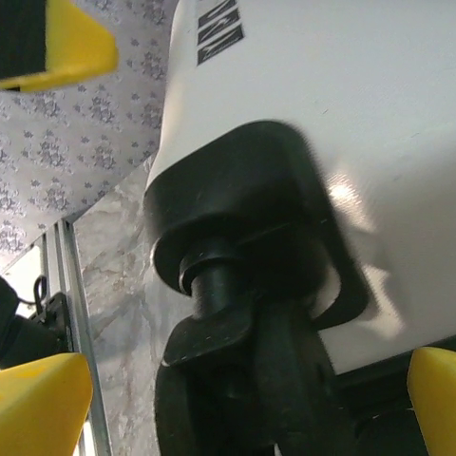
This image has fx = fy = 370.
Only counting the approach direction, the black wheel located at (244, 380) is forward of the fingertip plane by 0.5 cm.
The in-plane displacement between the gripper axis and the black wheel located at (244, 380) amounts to 0.1 cm to the left and 1.0 cm down.
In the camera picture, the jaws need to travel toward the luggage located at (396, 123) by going up.
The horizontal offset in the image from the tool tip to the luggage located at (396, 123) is 3.9 cm to the right.
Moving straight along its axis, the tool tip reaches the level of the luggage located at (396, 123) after 2.9 cm.
